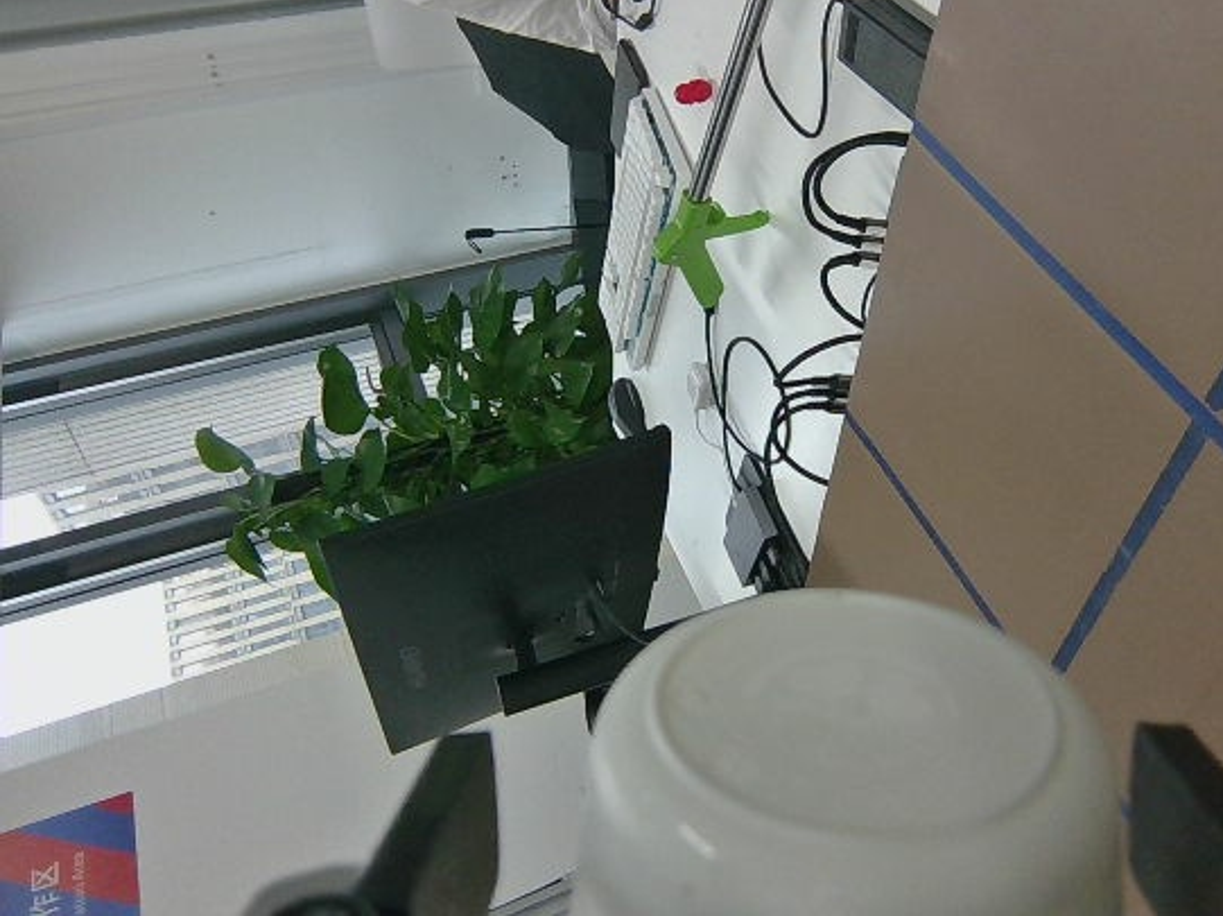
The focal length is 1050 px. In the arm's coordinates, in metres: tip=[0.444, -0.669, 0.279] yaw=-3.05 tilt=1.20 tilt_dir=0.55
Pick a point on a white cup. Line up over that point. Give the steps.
White cup: pixel (810, 752)
Going straight down, the gripper lands at: (805, 752)
Error right in the picture ~ 0.007 m
Error up in the picture ~ 0.009 m
Picture right, in the arm's axes = (cos(yaw), sin(yaw)) = (cos(-3.05), sin(-3.05)) = (-0.996, -0.091)
Picture up, in the arm's axes = (-sin(yaw), cos(yaw)) = (0.091, -0.996)
Move = error right * picture right + error up * picture up = 0.007 * (-0.996, -0.091) + 0.009 * (0.091, -0.996) = (-0.006, -0.010) m
New position = tip + move = (0.444, -0.669) + (-0.006, -0.010) = (0.438, -0.679) m
Distance to move = sqrt((-0.006)**2 + (-0.010)**2) = 0.012 m
Lined up before the move (within 0.02 m)? 0.012 < 0.02, so yes
